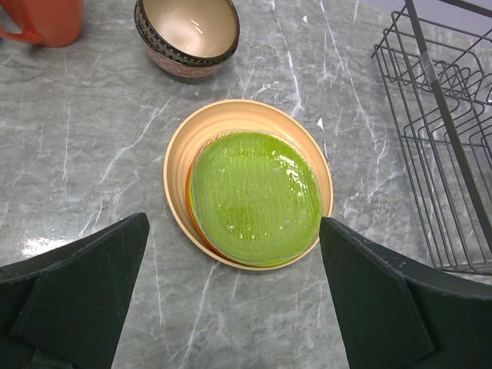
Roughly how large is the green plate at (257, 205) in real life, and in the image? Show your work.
True span ≈ 14.8 cm
Opposite edges: (254, 131), (254, 265)
Apparent span = 265 − 131 = 134 px
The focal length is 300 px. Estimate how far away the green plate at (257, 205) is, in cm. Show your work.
Distance from the camera = focal length × true span / apparent span = 300 × 14.8 / 134 = 33.1 cm
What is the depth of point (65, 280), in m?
0.082
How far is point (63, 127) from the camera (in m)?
0.309
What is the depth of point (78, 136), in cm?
31.1
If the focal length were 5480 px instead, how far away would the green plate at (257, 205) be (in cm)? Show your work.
Distance from the camera = focal length × true span / apparent span = 5480 × 14.8 / 134 = 605.3 cm
